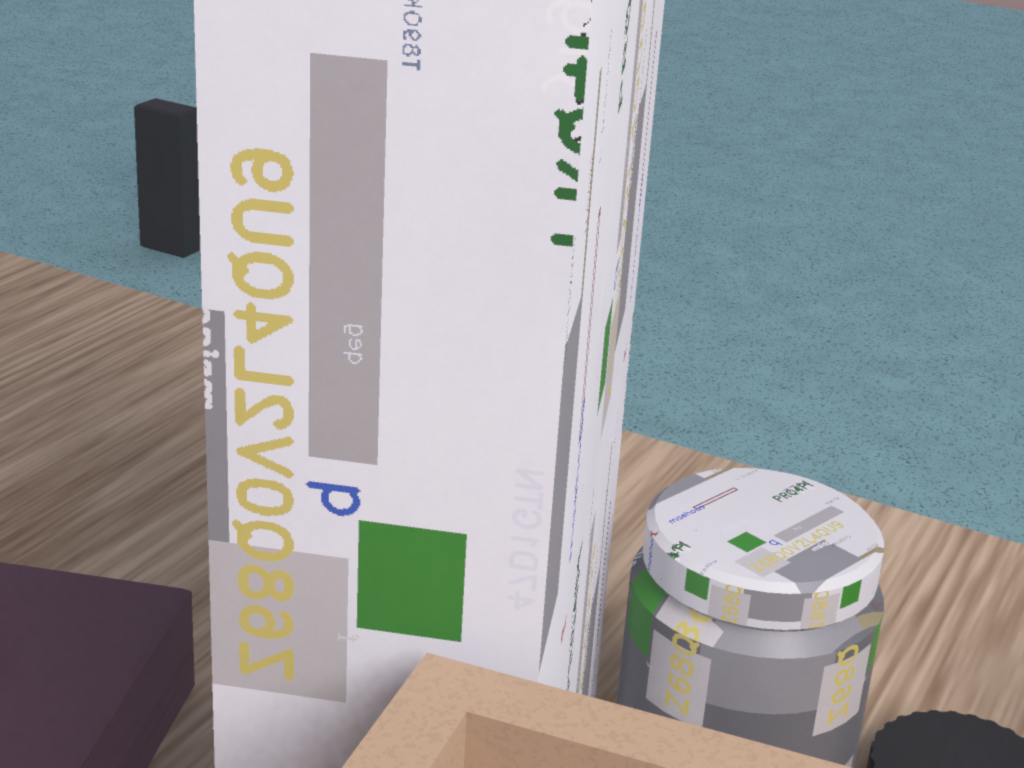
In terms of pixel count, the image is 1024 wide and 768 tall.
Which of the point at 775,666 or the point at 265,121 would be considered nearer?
the point at 265,121

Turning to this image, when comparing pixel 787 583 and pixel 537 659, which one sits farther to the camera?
pixel 787 583

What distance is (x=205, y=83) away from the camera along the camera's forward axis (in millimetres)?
225

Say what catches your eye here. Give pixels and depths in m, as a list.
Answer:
- jar (756, 611): 0.415 m

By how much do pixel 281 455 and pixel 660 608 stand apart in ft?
0.67

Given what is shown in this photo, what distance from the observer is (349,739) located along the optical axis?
10.64 inches

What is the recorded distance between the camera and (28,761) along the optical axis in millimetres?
423

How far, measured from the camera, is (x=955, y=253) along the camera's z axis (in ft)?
8.69

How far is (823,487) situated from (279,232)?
262 millimetres

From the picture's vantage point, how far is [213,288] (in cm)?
23.8

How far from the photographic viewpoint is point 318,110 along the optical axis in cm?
22.4

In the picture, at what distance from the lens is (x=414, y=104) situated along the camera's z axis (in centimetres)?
22.2

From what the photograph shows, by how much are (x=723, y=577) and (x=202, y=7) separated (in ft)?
0.79

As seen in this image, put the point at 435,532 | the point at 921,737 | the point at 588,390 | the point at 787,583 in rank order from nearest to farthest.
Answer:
the point at 435,532 < the point at 588,390 < the point at 787,583 < the point at 921,737

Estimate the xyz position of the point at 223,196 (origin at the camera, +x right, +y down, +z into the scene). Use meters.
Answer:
(-0.041, -0.027, 0.232)

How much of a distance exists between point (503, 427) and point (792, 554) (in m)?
0.20

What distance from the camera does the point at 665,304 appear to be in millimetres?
2385

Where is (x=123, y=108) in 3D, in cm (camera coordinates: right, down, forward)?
(-74.2, -52.6, 309.9)
